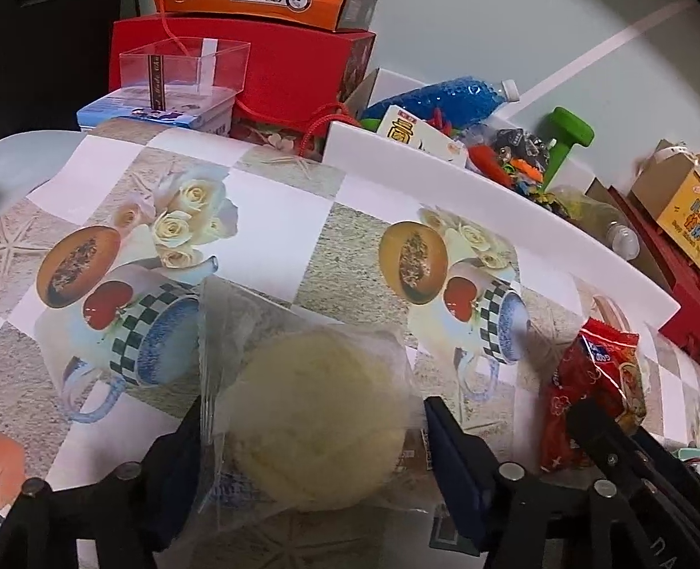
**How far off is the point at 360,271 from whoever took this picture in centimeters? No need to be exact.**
17

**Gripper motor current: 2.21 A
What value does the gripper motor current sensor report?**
2.21 A

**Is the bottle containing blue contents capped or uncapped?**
The bottle is capped with a white cap.

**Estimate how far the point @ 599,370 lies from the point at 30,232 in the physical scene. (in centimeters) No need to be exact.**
29

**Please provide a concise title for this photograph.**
Robotic Gripper Above a Patterned Tabletop

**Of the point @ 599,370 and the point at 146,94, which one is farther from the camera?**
point at 146,94

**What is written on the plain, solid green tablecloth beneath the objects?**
The table covering is not plain green; it is a checkered pattern printed with cups, roses and fruit.

